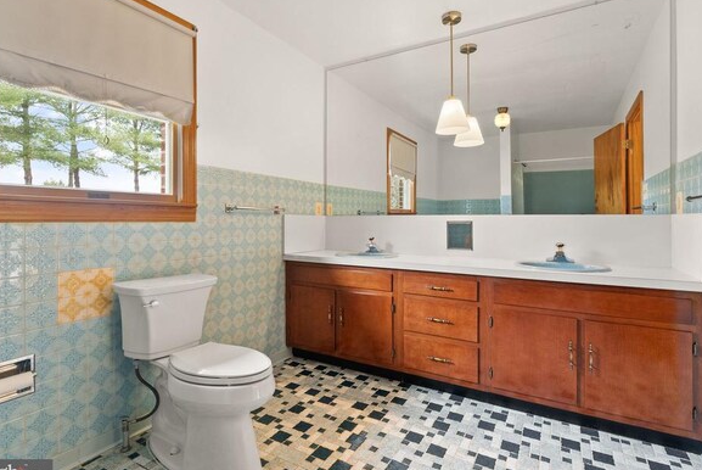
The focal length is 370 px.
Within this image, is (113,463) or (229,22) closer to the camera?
(113,463)

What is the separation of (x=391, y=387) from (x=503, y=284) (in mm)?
955

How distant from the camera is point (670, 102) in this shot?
1.94 m

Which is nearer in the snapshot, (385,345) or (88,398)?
(88,398)

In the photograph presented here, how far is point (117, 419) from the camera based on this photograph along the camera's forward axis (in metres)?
1.79

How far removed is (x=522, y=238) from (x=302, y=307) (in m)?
1.59

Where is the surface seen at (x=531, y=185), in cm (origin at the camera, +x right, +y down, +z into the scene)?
(109, -30, 222)

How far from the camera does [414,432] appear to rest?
1.85 metres

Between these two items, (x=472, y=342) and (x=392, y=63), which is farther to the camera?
(x=392, y=63)

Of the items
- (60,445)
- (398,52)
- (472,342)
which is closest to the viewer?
(60,445)

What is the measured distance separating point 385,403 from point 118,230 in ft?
5.46

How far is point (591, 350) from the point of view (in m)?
1.81

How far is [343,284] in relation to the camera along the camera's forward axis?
8.36 ft

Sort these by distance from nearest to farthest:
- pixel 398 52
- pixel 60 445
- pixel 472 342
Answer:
pixel 60 445 → pixel 472 342 → pixel 398 52

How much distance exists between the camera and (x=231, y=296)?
235 cm

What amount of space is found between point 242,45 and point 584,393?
2.79 m

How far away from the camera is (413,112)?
2715 millimetres

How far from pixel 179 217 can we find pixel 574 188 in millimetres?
2239

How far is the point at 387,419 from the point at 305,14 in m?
2.46

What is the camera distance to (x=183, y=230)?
205cm

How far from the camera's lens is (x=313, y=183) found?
119 inches

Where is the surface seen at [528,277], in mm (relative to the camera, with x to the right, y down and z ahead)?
(930, 218, 1928)

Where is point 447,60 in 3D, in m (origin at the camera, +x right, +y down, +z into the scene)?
(0.68, -1.24, 2.59)
